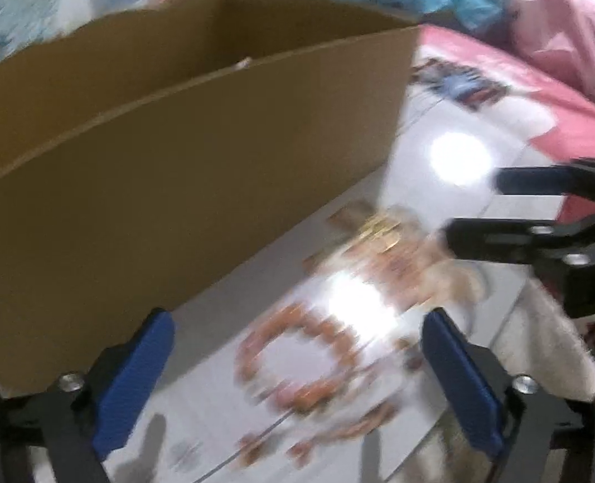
Estimate how far from the lens the spot at pixel (x=416, y=243) is.
=> Somewhere near 20.5 centimetres.
How much larger is the depth of the spot at pixel (x=517, y=2) than that of the spot at pixel (x=15, y=136)?
=> Roughly 21.0 centimetres farther from the camera.
How far does the spot at pixel (x=15, y=136) sit from the spot at pixel (x=258, y=406)?
=> About 28.1 centimetres.
Not the pixel distance, the real one: how far is the spot at pixel (x=517, y=2) from the spot at pixel (x=475, y=320)?
=> ~62.1 centimetres
Less than 7.3 centimetres between the lens and the spot at pixel (x=276, y=74)?
=> No
closer to camera: the spot at pixel (x=475, y=320) or the spot at pixel (x=217, y=209)?
=> That would be the spot at pixel (x=217, y=209).
Could you tell me how far apart the spot at pixel (x=217, y=209) and the spot at pixel (x=276, y=74) really are?
=> That's roughly 6.2 centimetres.
From the camera, how far is the spot at pixel (x=258, y=406)?
=> About 13.9 centimetres.
